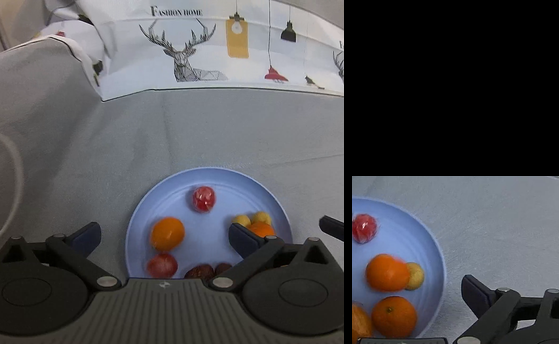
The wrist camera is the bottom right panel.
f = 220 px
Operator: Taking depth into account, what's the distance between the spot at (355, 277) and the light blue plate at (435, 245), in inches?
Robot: Roughly 3.4 in.
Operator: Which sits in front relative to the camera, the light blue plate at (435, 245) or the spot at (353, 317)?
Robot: I'd say the spot at (353, 317).
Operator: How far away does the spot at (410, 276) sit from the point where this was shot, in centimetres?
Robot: Around 21.0 cm.
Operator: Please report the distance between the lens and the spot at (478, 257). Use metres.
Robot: Depth: 0.267 m.
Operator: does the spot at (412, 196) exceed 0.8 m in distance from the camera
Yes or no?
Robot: No.
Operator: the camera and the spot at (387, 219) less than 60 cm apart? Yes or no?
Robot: Yes.
